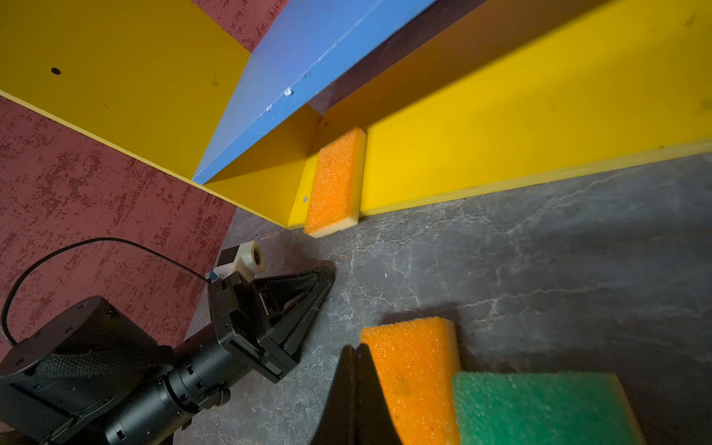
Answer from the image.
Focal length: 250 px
Q1. Out of the orange sponge at pixel x=335, y=198 and the green sponge at pixel x=569, y=408, which is closer in?
A1. The green sponge.

Q2. If you stretched a string from the green sponge at pixel x=569, y=408 straight to the orange sponge at pixel x=335, y=198, how long would it be? Give it in centimetres. No need to be exact.
A2. ~22 cm.

Q3. Length of the orange sponge at pixel x=335, y=198? Give it in centimetres. No need to be exact.
A3. ~12 cm.

